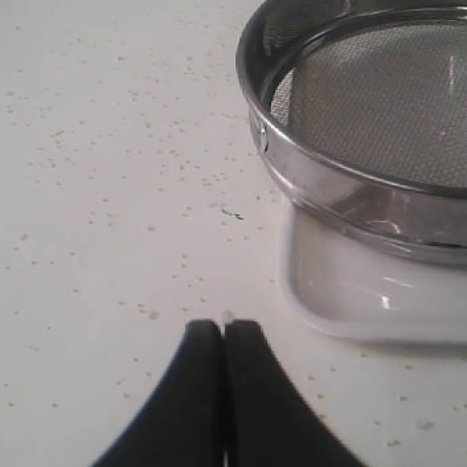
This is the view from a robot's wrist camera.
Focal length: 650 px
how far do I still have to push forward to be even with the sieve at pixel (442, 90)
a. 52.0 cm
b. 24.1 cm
b. 24.1 cm
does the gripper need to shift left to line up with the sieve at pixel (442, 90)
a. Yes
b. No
b. No
